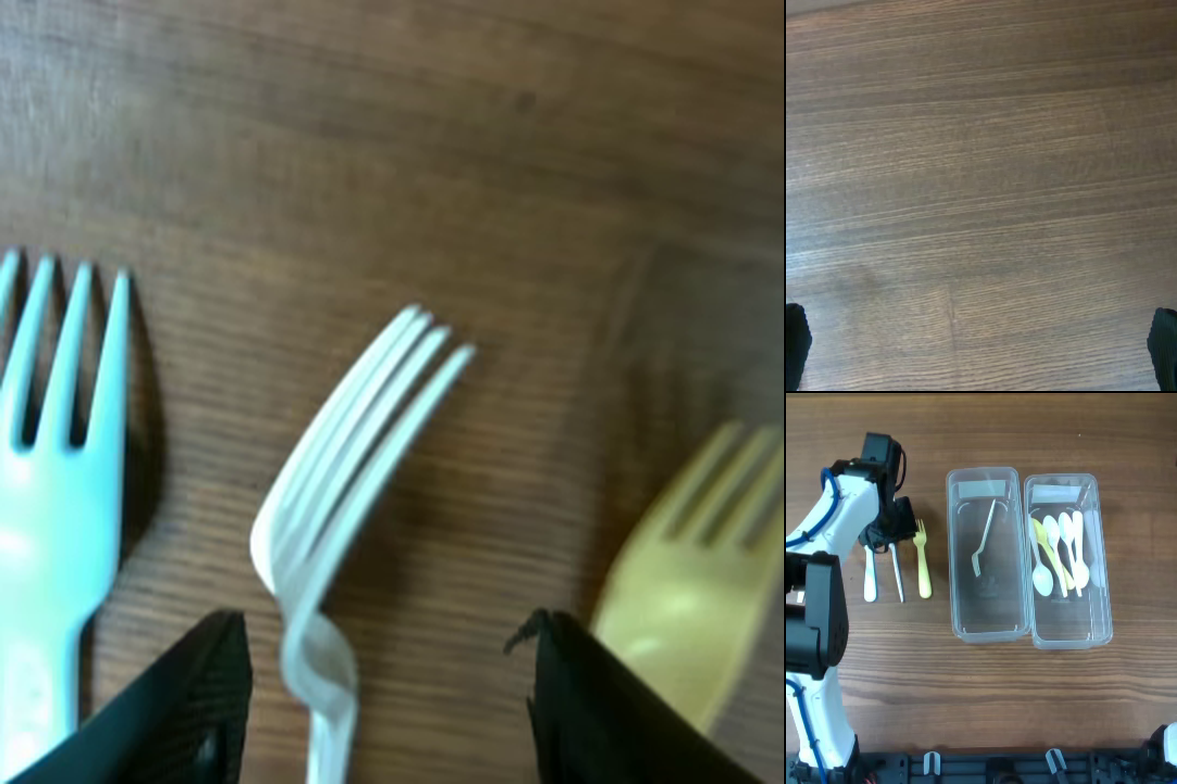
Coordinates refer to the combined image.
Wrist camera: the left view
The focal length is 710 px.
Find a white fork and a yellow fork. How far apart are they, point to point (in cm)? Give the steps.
White fork: pixel (29, 502), depth ≈ 9.4 cm
Yellow fork: pixel (691, 571), depth ≈ 10.6 cm
Difference across the image ≈ 9.4 cm
Depth difference = 10.6 - 9.4 = 1.2 cm
Total distance = √(difference across the image² + depth difference²) = √(9.4² + 1.2²) = 9.5 cm
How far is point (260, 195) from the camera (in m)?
0.09
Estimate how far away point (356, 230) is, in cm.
9.6
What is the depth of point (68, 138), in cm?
9.1
